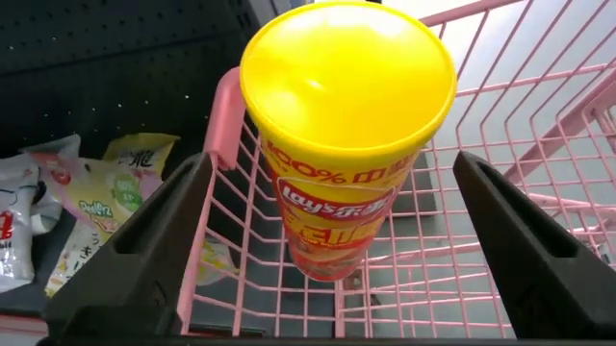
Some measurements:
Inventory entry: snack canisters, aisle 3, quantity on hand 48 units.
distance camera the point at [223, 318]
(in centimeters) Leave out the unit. 37.9
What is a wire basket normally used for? Holding or carrying items
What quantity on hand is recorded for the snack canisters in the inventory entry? 48 units
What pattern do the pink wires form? The pink wires form an open grid.
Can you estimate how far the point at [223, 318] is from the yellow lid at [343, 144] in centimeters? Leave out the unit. 35.4
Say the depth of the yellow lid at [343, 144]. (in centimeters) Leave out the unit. 9.3
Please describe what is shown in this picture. A Lay's container with a yellow top is positioned between two dark gripper fingers above a pink wire basket, with some snack-like packets lying on a dark surface to the left.
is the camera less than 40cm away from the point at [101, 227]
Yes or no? yes
